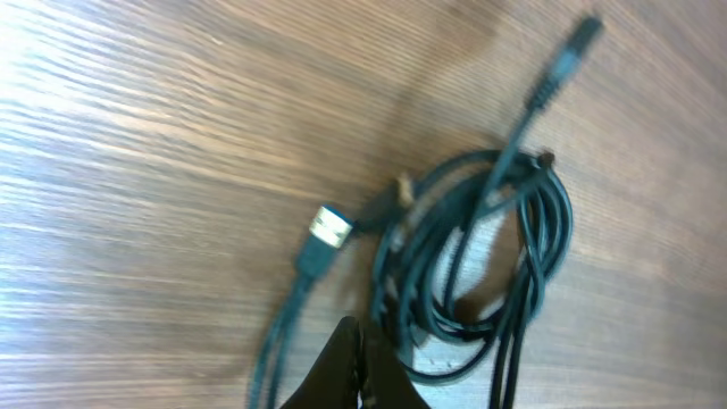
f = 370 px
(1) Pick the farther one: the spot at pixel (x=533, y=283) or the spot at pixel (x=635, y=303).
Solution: the spot at pixel (x=635, y=303)
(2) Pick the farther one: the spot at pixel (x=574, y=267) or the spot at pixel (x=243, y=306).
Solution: the spot at pixel (x=574, y=267)
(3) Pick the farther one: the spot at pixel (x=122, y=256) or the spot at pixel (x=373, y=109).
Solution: the spot at pixel (x=373, y=109)
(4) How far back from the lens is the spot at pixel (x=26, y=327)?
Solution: 132 mm
